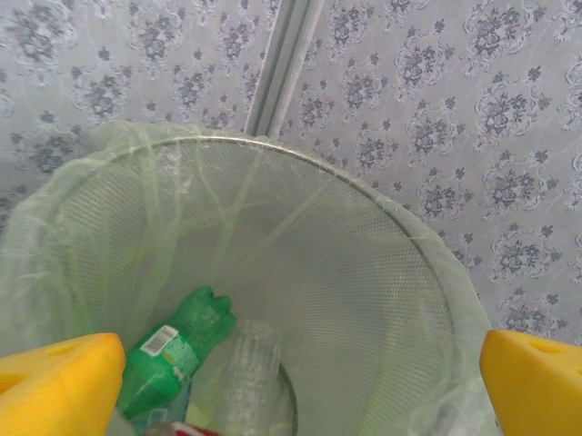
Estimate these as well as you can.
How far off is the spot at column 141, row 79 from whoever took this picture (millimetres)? 410 mm
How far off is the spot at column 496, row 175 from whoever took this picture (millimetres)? 416 mm
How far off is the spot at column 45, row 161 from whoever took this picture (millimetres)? 388 mm
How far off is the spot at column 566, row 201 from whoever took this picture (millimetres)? 379 mm
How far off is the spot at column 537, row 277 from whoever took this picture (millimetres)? 422 mm
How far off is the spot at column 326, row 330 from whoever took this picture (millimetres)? 386 mm
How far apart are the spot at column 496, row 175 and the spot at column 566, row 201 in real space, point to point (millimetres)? 73 mm
